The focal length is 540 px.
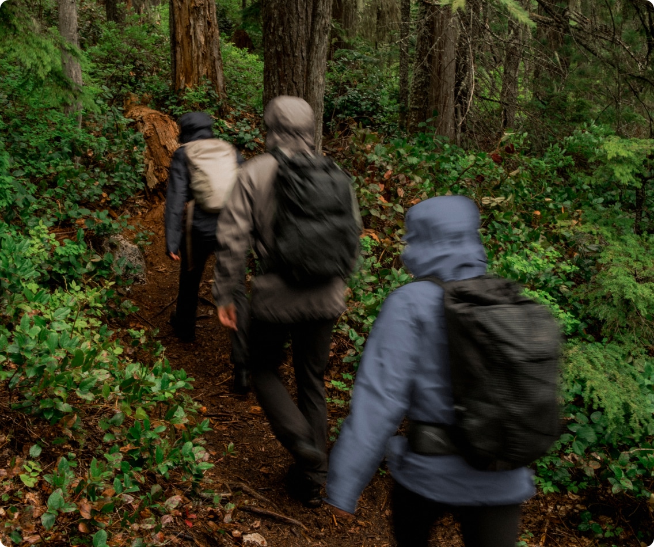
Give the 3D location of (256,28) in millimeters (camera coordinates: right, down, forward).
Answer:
(-1647, -5721, 12641)

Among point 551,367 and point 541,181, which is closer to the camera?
point 551,367

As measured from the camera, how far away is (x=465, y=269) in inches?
81.6

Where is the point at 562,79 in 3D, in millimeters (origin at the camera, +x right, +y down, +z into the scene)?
(3794, -3118, 8711)

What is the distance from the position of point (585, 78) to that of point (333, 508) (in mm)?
7750

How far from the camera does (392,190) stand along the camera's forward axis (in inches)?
283

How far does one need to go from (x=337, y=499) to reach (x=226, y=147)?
11.3ft

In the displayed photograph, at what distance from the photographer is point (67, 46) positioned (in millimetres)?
4754

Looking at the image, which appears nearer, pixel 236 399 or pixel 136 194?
pixel 236 399

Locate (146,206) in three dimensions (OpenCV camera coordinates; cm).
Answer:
(-247, -91, 742)

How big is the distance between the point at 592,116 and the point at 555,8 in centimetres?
294

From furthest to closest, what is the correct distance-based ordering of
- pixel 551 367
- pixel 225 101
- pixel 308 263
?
pixel 225 101, pixel 308 263, pixel 551 367

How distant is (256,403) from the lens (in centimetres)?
484

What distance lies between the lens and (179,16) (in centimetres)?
923

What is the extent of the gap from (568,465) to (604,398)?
62cm

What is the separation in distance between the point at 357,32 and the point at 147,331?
12.5 meters

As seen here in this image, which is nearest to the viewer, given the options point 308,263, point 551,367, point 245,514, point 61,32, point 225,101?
point 551,367

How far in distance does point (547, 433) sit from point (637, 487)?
2954 mm

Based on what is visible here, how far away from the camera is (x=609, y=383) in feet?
14.7

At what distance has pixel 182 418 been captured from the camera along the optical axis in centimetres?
355

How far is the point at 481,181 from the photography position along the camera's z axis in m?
7.86

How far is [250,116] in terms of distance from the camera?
9.50 metres

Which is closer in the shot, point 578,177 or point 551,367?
point 551,367
